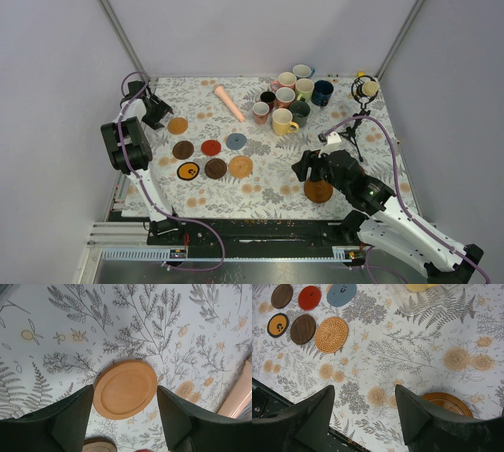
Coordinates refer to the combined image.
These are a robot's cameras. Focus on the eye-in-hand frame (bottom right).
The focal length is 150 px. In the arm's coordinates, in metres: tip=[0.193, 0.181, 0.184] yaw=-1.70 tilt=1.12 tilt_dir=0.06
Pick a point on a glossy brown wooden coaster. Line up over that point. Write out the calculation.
Glossy brown wooden coaster: pixel (448, 402)
Spot straight below the gripper: (396, 394)
Gap right in the picture ≈ 0.093 m
Gap up in the picture ≈ -0.016 m
Picture right, in the arm's axes = (cos(yaw), sin(yaw)) = (cos(-1.70), sin(-1.70)) = (-0.129, -0.992)
Picture up, in the arm's axes = (-sin(yaw), cos(yaw)) = (0.992, -0.129)
Move = gap right · picture right + gap up · picture up = 0.093 · (-0.129, -0.992) + (-0.016) · (0.992, -0.129) = (-0.028, -0.090) m
New position = tip + move = (0.193, 0.181) + (-0.028, -0.090) = (0.165, 0.091) m
Length of the move = √((-0.028)² + (-0.090)²) = 0.094 m
Lined up to begin with (within 0.02 m)? 0.094 ≥ 0.02, so no
